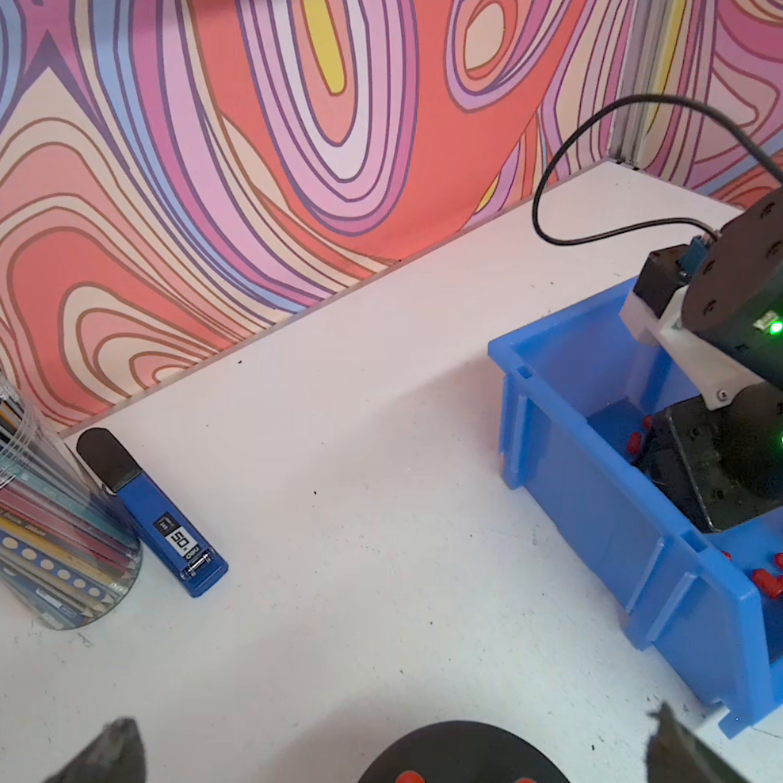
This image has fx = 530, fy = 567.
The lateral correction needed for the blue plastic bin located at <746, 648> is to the right.
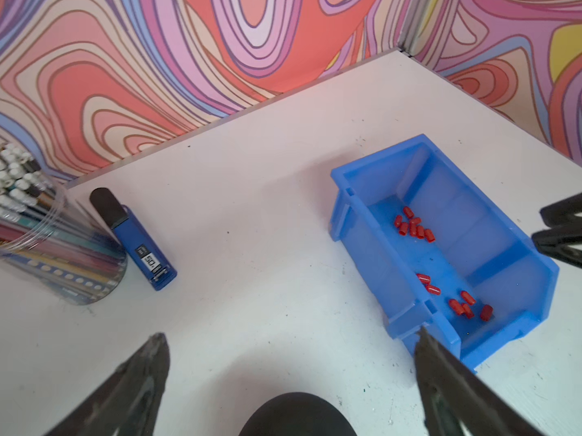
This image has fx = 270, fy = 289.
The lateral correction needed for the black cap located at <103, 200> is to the left.
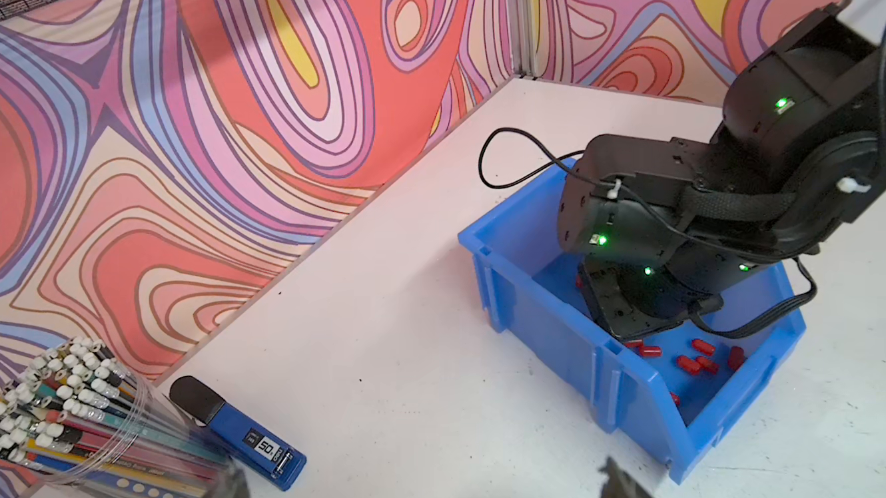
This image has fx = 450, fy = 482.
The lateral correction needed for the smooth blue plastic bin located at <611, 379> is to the right.
